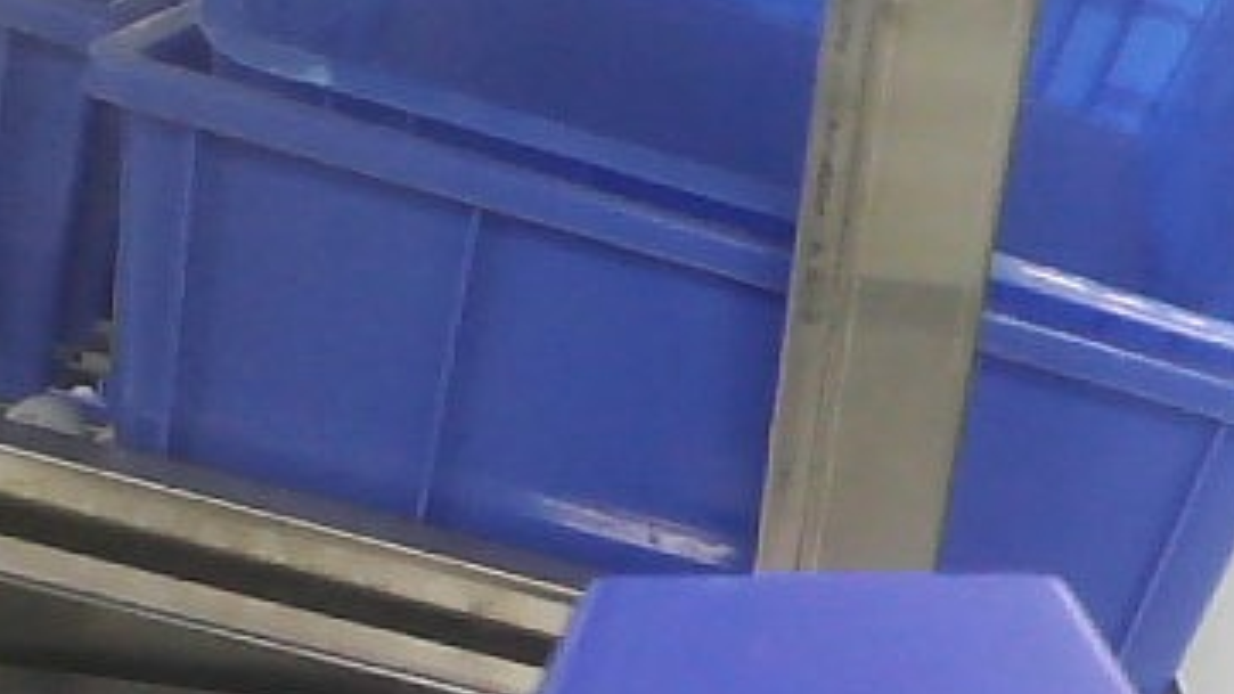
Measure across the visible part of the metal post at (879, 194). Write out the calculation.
True size ≈ 6.0 cm
Edges: (809, 184), (995, 211)
Size in the image = √((995 − 809)² + (211 − 184)²) = 188 px
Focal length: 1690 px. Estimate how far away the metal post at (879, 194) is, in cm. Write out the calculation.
Distance from the camera = focal length × true size / size in the image = 1690 × 6.0 / 188 = 53.9 cm
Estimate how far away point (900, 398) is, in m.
0.566
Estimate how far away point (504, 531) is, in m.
0.677
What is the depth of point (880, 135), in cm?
52.7
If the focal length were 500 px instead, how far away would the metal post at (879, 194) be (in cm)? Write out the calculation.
Distance from the camera = focal length × true size / size in the image = 500 × 6.0 / 188 = 16.0 cm
